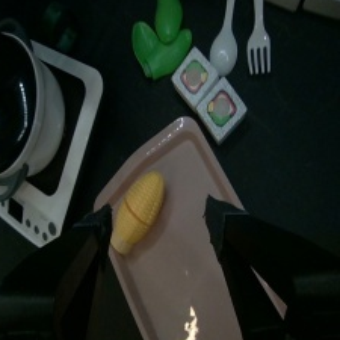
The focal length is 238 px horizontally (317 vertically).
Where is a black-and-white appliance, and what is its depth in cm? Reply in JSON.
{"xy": [88, 103], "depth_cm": 27.5}
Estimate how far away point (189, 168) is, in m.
0.267
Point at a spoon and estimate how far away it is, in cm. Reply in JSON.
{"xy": [227, 36], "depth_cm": 25.9}
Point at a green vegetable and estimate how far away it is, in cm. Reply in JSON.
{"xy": [163, 36], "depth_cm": 27.3}
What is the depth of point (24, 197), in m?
0.295
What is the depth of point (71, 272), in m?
0.084
